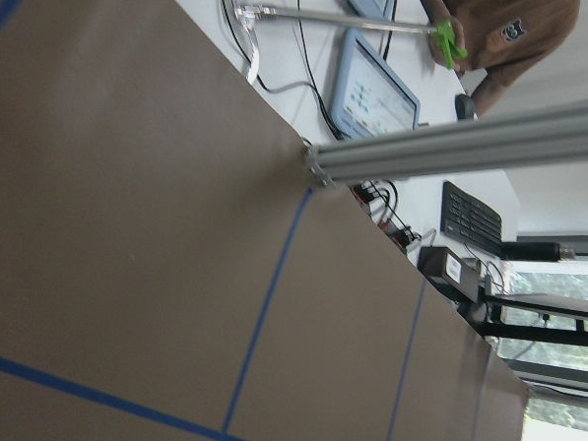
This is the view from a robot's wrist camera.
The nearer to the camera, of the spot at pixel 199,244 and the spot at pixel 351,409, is the spot at pixel 199,244.
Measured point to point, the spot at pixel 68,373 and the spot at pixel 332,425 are 15.3 inches apart.
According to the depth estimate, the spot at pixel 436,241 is 42.7 inches from the camera.
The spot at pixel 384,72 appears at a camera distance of 35.2 inches.
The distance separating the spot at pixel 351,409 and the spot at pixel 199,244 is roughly 14.5 inches.
